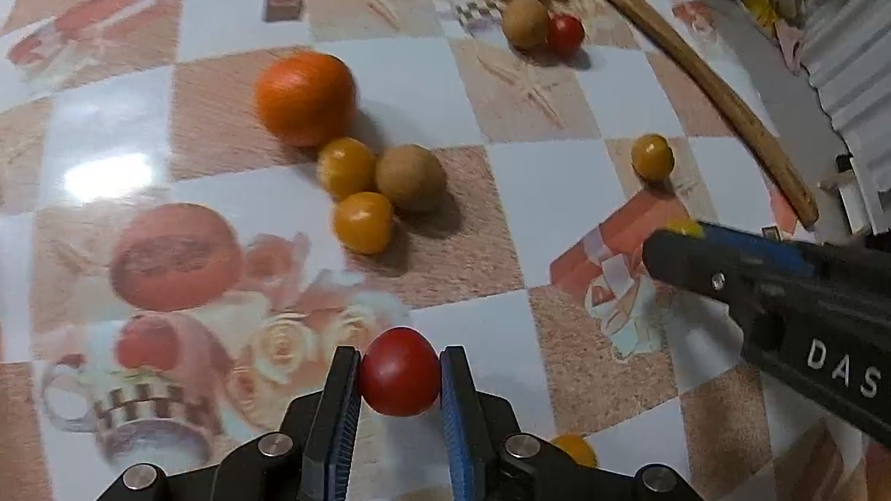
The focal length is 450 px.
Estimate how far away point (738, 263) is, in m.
0.10
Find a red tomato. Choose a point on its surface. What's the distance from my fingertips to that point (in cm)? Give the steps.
Where the fingertips would meet: at (399, 361), depth ~ 13.1 cm
Red tomato: at (402, 366), depth ~ 11.1 cm
Forward = object depth - fingertip depth = 11.1 - 13.1 = -2.0 cm
Right of the fingertips ~ 0.1 cm
Down from the fingertips ~ -0.4 cm
Straight-line distance = sqrt(forward**2 + right**2 + down**2) = sqrt((-2.0)**2 + 0.1**2 + (-0.4)**2) = 2.0 cm
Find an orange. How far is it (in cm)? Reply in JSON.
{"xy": [305, 97], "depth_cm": 14.6}
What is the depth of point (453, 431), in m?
0.09
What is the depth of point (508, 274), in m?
0.17
